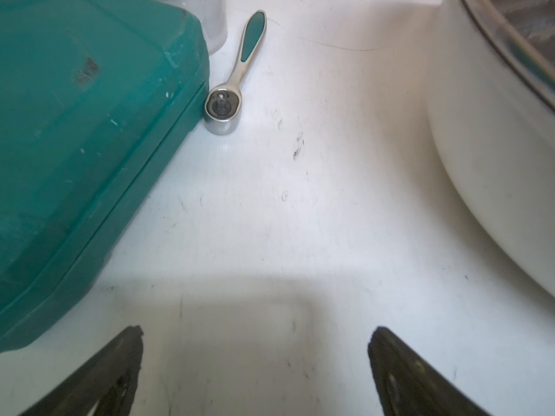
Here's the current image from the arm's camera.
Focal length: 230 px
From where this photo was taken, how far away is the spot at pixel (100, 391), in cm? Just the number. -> 6.4
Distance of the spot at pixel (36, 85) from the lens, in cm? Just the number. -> 9.6
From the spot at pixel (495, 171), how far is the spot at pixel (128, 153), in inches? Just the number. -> 6.4
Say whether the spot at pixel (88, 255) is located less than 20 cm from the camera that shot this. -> yes
